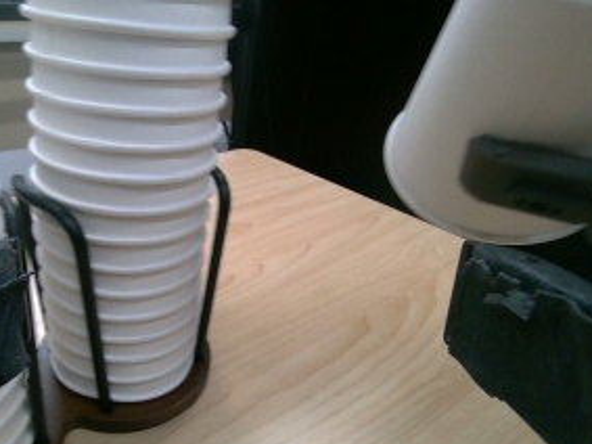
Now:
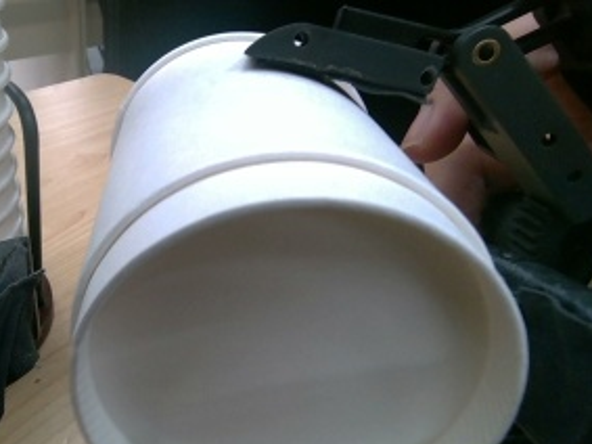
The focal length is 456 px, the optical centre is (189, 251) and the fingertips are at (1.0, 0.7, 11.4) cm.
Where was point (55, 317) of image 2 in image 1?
[212, 371]
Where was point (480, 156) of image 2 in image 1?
out of view
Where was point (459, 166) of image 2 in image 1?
out of view
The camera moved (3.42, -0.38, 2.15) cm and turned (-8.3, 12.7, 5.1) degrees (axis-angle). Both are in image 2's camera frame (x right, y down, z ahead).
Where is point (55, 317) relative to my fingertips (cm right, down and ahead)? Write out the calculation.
Match in image 1: (212, 371)
Lens distortion: small
With the camera's turn undone = (212, 371) rotated by (8.3, -12.7, -5.1) degrees = (118, 305)
Shift in x = 118 - 55 = 63 px
Pixels from centre = 118 - 189 = -71 px
Depth = (focal length * move right - pixels from centre * move ahead) / shift = (456 * 3.42 - (-71) * 2.15) / 63 = (1559.52 - (-152.65)) / 63 = 1712.17 / 63 = 27.2 cm
Right of the camera = (x - centre x) * depth / focal length = (55 - 189) * 27.2 / 456 = -8.0 cm
Down from the camera = (y - centre y) * depth / focal length = (317 - 251) * 27.2 / 456 = 3.9 cm
From the fingertips = (right, down, depth) - fingertips = (-8.0, 3.9, 27.2) - (1.0, 0.7, 11.4) = (-9.0, 3.2, 15.8) cm
Would the fingertips close on that exact spot? no
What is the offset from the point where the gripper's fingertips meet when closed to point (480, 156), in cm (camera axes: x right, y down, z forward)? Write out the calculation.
Match in image 1: out of view, so can't triangulate
Estimated depth ~ 14.0 cm
Right of the camera = (x - centre x) * depth / focal length = (480 - 189) * 14.0 / 456 = 8.9 cm
Down from the camera = (y - centre y) * depth / focal length = (156 - 251) * 14.0 / 456 = -2.9 cm
From the fingertips = (right, down, depth) - fingertips = (8.9, -2.9, 14.0) - (1.0, 0.7, 11.4) = (7.9, -3.6, 2.6) cm
Would the fingertips close on that exact spot? no
